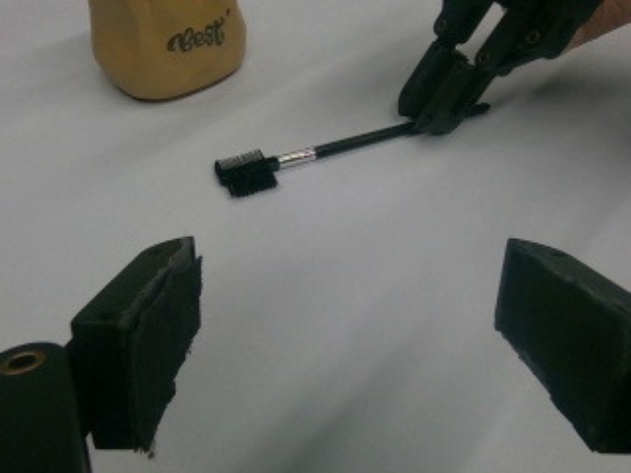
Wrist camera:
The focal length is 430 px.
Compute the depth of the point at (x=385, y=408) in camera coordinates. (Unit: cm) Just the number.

14.9

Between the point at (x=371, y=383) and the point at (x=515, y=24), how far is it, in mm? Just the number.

166

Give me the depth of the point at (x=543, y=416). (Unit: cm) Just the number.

15.1

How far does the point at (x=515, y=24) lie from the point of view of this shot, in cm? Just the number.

18.9

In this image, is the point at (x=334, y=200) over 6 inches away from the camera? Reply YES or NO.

YES.

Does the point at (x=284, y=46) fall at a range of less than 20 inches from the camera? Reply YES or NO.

YES.

